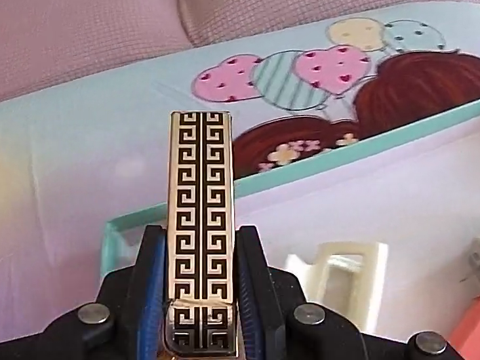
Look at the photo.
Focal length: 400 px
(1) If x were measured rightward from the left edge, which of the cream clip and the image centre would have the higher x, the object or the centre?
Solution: the object
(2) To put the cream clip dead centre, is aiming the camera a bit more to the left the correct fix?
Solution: no
